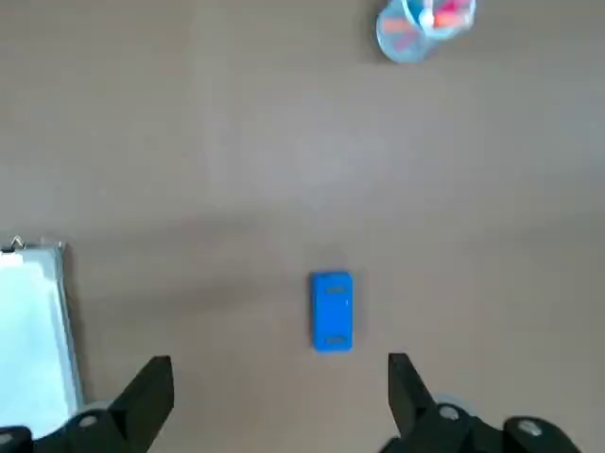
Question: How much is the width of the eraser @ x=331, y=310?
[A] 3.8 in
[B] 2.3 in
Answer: B

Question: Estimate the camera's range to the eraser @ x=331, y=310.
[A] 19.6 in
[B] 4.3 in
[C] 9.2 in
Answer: A

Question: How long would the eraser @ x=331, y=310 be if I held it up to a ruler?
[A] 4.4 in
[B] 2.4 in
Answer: A

